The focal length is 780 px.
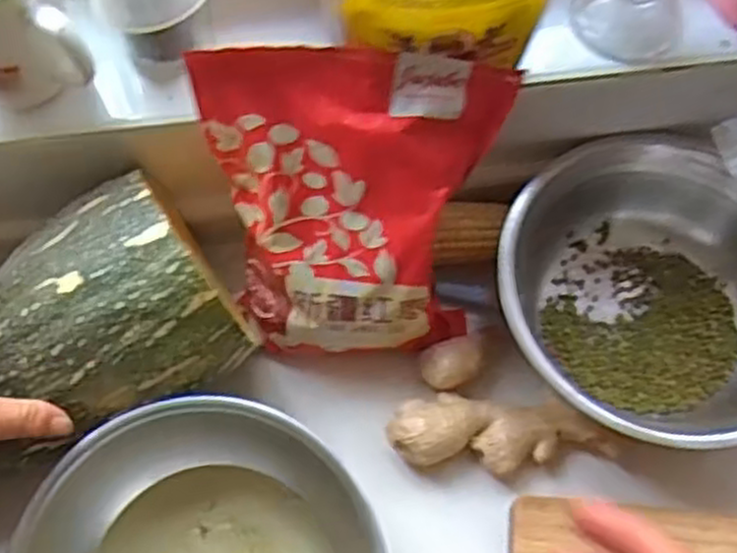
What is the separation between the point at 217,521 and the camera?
54.0 cm

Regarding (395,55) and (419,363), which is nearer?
(395,55)

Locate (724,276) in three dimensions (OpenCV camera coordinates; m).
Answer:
(0.277, 0.001, 0.626)

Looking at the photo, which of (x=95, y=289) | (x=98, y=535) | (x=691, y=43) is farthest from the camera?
(x=691, y=43)

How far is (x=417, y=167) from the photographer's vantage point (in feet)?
1.60

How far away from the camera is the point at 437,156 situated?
0.49 metres

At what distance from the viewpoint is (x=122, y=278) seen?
17.93 inches

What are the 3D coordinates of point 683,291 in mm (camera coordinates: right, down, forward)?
(244, 13, 622)

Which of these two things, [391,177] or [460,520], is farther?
[460,520]

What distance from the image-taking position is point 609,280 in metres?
0.63

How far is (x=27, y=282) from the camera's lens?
0.47m

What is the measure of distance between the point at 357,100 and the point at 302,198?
0.07 m

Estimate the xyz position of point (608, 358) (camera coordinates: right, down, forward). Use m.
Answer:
(0.182, 0.063, 0.603)

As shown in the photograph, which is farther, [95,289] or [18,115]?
[18,115]

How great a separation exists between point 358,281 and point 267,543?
0.636 ft

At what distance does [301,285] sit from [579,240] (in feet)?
0.82

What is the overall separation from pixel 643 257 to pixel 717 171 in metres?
0.10

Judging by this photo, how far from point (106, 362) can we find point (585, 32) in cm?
38.5

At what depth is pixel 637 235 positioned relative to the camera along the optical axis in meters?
0.65

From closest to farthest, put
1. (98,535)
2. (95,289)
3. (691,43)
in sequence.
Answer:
(95,289)
(98,535)
(691,43)

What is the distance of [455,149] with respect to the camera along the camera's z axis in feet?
1.61

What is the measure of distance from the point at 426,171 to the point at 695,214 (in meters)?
0.21

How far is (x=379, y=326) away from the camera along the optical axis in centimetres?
53.3
